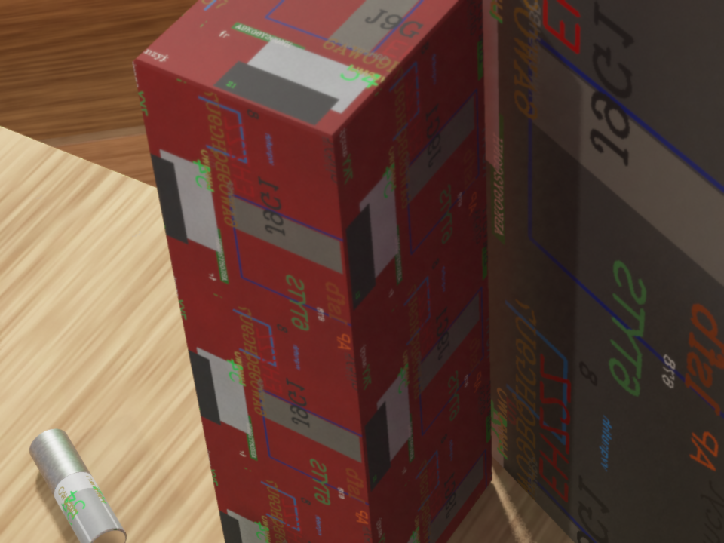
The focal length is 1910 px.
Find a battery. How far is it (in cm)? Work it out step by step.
Location: (75, 489)
Edge pixels: (58, 502), (94, 481)
Span in pixels = sqrt((94 - 58)**2 + (502 - 481)**2) = 42 px
True span ~ 1.4 cm
Distance from the camera = focal length * true span / span in pixels = 1910 * 1.4 / 42 = 63.7 cm
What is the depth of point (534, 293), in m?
0.56
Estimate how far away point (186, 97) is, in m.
0.47
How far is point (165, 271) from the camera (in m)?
0.72
